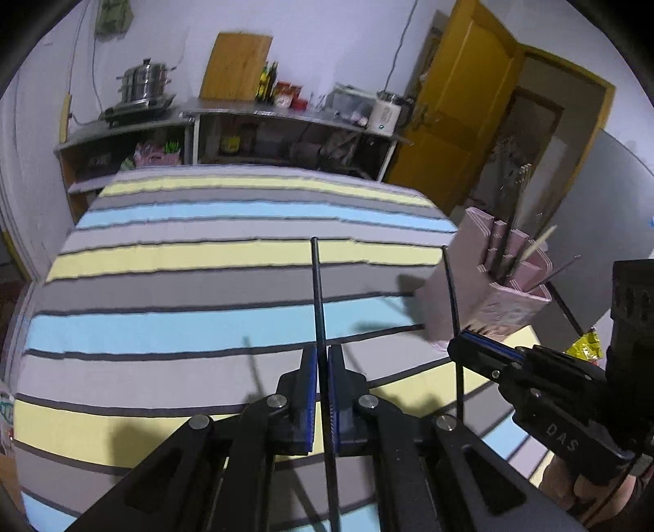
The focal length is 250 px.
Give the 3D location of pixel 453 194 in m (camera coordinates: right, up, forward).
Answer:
(1.068, 0.742, 1.790)

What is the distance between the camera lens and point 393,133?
3.965ft

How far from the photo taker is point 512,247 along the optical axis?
0.884ft

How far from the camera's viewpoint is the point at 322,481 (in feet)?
0.506

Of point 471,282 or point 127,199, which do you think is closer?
point 471,282

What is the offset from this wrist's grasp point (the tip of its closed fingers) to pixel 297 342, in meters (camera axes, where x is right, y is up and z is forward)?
(-0.027, -0.022, 0.110)

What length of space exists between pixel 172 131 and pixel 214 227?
98.6cm

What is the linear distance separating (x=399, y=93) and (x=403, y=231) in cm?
159.1

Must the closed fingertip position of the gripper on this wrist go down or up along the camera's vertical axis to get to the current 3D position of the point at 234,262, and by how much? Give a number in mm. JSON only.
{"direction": "up", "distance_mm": 61}

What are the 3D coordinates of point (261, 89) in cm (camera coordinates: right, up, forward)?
(-37.1, 114.8, 111.5)

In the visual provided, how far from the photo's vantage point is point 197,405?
0.171 metres

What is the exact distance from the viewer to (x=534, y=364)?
11.9cm

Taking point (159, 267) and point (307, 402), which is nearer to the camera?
point (307, 402)

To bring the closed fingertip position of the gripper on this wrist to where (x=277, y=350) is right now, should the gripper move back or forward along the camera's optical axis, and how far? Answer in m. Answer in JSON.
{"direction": "forward", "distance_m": 0.097}

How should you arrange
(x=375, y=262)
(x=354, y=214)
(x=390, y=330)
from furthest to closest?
(x=354, y=214) → (x=375, y=262) → (x=390, y=330)

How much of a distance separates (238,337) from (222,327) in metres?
0.019

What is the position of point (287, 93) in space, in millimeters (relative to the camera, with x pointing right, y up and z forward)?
(-219, 1106, 1138)

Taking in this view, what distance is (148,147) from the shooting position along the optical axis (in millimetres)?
842

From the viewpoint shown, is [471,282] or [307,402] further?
[471,282]

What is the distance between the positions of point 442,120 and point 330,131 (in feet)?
2.470

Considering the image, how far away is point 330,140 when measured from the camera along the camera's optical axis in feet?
4.616

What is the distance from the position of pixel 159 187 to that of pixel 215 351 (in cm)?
34.9

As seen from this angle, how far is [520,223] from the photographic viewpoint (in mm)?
2298

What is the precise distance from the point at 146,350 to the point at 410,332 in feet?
0.935

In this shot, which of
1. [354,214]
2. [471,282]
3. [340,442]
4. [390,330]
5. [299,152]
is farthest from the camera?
[299,152]

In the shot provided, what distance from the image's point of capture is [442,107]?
1190 millimetres

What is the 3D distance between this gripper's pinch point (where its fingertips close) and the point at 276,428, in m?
0.066
